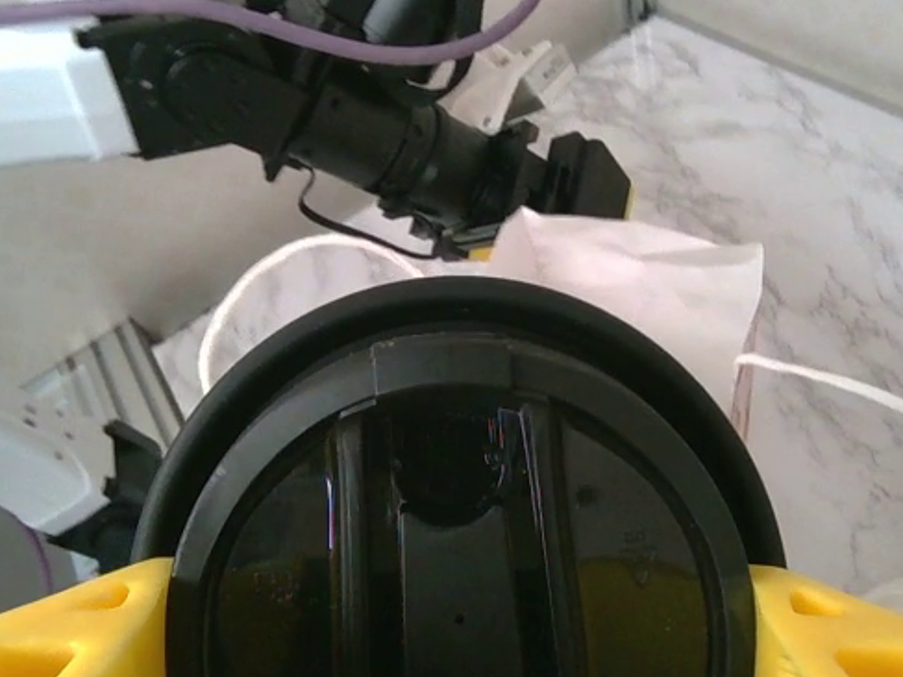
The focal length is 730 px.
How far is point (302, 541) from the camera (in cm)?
8.8
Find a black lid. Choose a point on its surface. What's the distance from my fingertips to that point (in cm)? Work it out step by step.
Where the fingertips would meet: pixel (456, 604), depth ≈ 9.3 cm
Black lid: pixel (463, 526), depth ≈ 8.8 cm
Forward = object depth − fingertip depth = 8.8 − 9.3 = -0.5 cm
Right of the fingertips ≈ 0.1 cm
Down from the fingertips ≈ -1.1 cm
Total distance = √(forward² + right² + down²) = √((-0.5)² + 0.1² + (-1.1)²) = 1.2 cm
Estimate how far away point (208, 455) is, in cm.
10.1
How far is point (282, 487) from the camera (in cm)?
8.9
